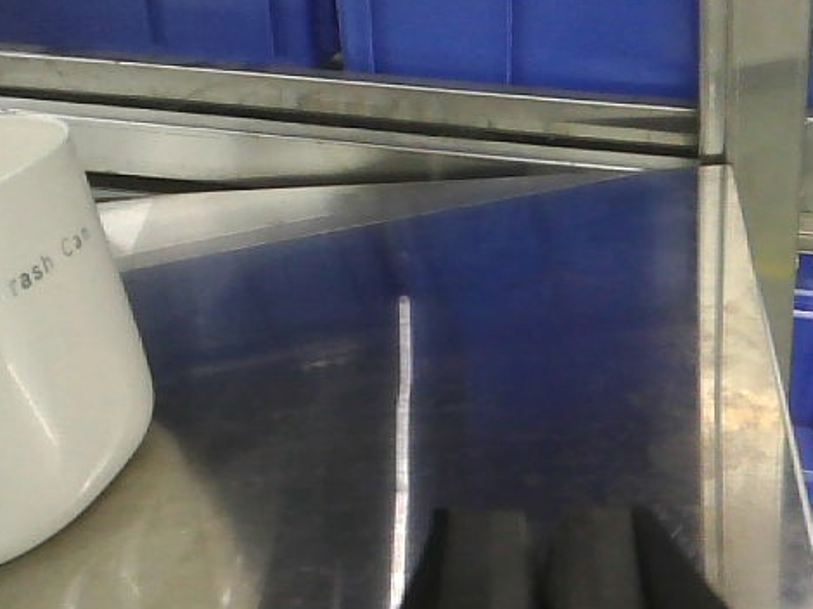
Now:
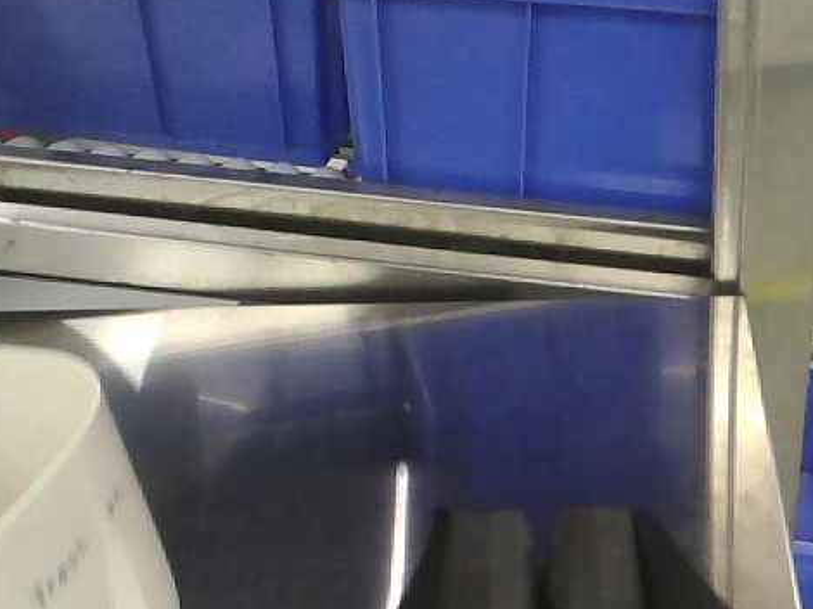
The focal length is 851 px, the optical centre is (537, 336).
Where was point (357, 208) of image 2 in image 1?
[343, 96]
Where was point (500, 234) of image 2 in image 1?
[488, 121]
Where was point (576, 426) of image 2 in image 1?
[559, 265]
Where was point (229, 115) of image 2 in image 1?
[219, 20]
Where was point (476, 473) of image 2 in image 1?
[458, 302]
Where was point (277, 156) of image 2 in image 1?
[267, 61]
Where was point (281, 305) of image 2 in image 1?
[268, 189]
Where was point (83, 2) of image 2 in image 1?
out of view
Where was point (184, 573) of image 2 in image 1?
[161, 384]
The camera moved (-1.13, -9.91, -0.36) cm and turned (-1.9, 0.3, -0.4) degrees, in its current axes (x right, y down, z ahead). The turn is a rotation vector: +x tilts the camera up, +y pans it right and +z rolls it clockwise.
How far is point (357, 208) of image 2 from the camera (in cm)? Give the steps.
In image 1: (343, 96)
Lens distortion: small
Corrected for the turn = (343, 96) rotated by (1.9, -0.3, 0.4) degrees = (338, 64)
Parallax in y = 64 - 208 = -144 px
Pixels from centre = 64 - 336 = -272 px
Depth = (focal length × move down - pixels from centre × move ahead) / parallax = (851 × (-9.91) - (-272) × (-0.36)) / (-144) = (-8433.41 - 97.92) / (-144) = -8531.33 / (-144) = 59.2 cm
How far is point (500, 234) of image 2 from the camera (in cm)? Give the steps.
In image 1: (488, 121)
Lens distortion: small
Corrected for the turn = (488, 121) rotated by (1.9, -0.3, 0.4) degrees = (485, 90)
Parallax in y = 90 - 234 = -144 px
Pixels from centre = 90 - 336 = -246 px
Depth = (focal length × move down - pixels from centre × move ahead) / parallax = (851 × (-9.91) - (-246) × (-0.36)) / (-144) = (-8433.41 - 88.56) / (-144) = -8521.97 / (-144) = 59.2 cm
